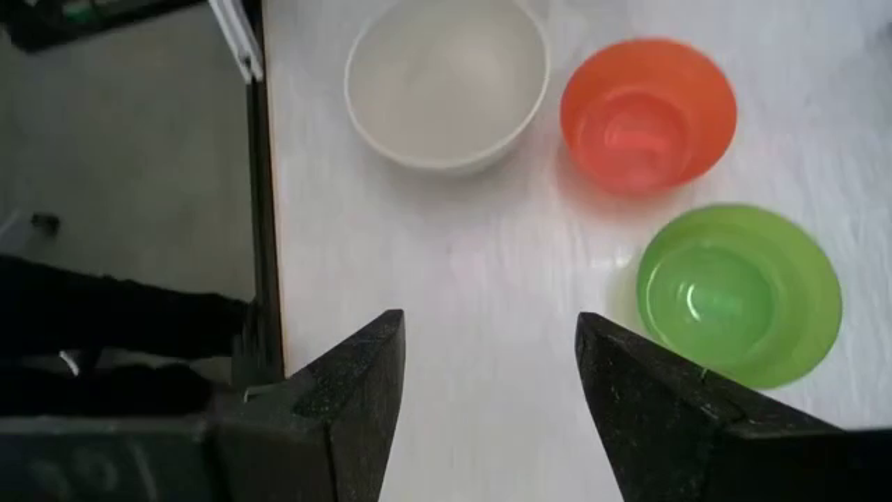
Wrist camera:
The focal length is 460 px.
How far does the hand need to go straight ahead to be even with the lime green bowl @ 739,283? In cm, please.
Close to 19.8 cm.
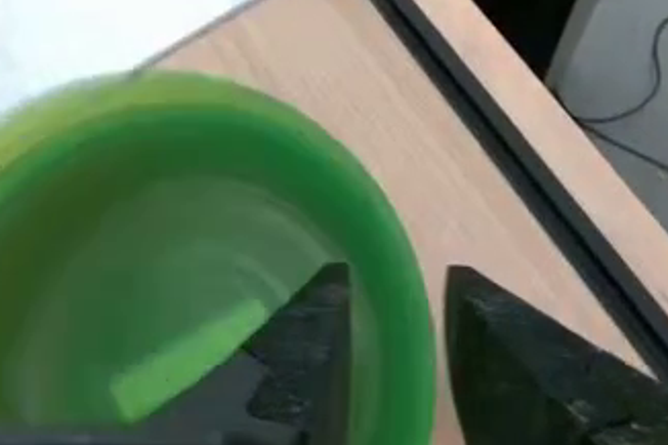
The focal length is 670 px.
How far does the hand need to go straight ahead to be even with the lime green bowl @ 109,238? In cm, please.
Close to 5.2 cm.
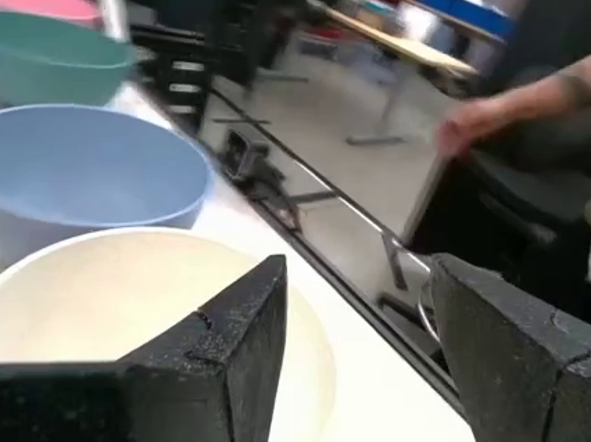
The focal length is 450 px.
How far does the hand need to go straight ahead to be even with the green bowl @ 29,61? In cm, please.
Close to 31.1 cm.
